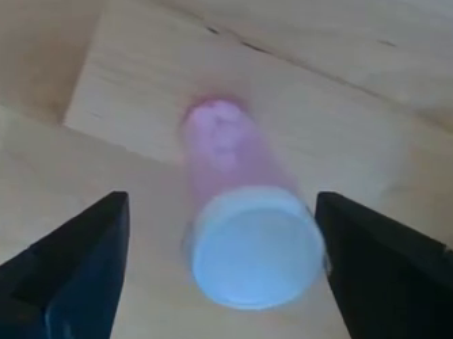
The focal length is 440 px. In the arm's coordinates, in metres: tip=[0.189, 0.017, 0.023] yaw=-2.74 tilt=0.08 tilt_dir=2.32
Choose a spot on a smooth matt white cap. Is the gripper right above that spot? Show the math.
Smooth matt white cap: pixel (258, 247)
Going straight down, the gripper lands at: (232, 206)
Offset right in the image ≈ 0.001 m
Offset up in the image ≈ 0.008 m (as if seen from straight overhead; perspective puts the point's pixel below the landing spot)
Image right, in the arm's axes = (cos(yaw), sin(yaw)) = (cos(-2.74), sin(-2.74)) = (-0.920, -0.391)
Image up, in the arm's axes = (-sin(yaw), cos(yaw)) = (0.391, -0.920)
Move = offset right × image right + offset up × image up = 0.001 × (-0.920, -0.391) + 0.008 × (0.391, -0.920) = (0.002, -0.008) m
New position = tip + move = (0.189, 0.017) + (0.002, -0.008) = (0.191, 0.009) m
Length of the move = √(0.002² + (-0.008)²) = 0.008 m
Lined up (within 0.02 m)? 0.008 < 0.02, so yes
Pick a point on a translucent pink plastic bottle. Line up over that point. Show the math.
Translucent pink plastic bottle: pixel (225, 156)
Going straight down, the gripper lands at: (232, 206)
Offset right in the image ≈ -0.002 m
Offset up in the image ≈ 0.012 m
Image right, in the arm's axes = (cos(yaw), sin(yaw)) = (cos(-2.74), sin(-2.74)) = (-0.920, -0.391)
Image up, in the arm's axes = (-sin(yaw), cos(yaw)) = (0.391, -0.920)
Move = offset right × image right + offset up × image up = -0.002 × (-0.920, -0.391) + 0.012 × (0.391, -0.920) = (0.007, -0.010) m
New position = tip + move = (0.189, 0.017) + (0.007, -0.010) = (0.196, 0.007) m
Length of the move = √(0.007² + (-0.010)²) = 0.012 m
Lined up already (within 0.02 m)? 0.012 < 0.02, so yes
